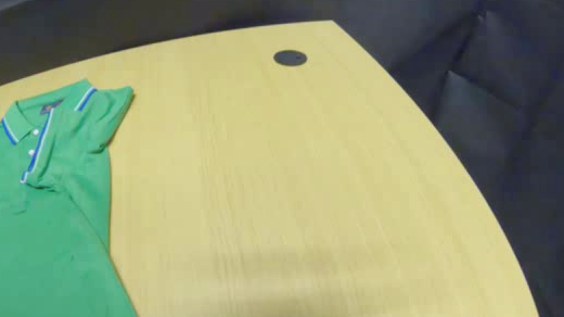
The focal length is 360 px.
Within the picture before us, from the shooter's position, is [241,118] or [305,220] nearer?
[305,220]

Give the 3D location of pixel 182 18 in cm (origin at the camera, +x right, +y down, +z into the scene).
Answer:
(-16.8, -30.0, 58.6)

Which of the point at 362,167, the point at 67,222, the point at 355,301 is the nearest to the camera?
the point at 355,301

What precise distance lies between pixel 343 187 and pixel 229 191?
11.9cm

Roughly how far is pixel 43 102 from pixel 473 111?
3.069 ft

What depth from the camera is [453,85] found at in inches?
31.83

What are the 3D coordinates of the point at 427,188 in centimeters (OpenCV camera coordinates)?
(16.4, 3.2, 36.2)

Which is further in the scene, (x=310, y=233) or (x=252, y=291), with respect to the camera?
(x=310, y=233)

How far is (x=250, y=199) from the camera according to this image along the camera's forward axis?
1.141ft

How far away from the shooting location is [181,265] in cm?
28.9

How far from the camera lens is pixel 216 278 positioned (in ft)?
0.926

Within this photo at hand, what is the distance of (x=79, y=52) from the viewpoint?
0.566 meters

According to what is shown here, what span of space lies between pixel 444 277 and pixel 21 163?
0.533m

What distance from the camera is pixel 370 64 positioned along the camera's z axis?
0.552 meters

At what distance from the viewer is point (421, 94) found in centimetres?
84.4

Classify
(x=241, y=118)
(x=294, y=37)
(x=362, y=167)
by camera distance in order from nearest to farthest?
(x=362, y=167), (x=241, y=118), (x=294, y=37)

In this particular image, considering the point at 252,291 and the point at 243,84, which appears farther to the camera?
the point at 243,84

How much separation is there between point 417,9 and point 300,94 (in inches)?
16.29

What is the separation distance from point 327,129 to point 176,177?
0.634ft

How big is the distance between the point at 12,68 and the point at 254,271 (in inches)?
25.65

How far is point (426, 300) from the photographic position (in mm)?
270

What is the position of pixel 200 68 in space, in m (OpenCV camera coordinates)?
(-0.126, -0.167, 0.540)

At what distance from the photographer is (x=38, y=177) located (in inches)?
13.61
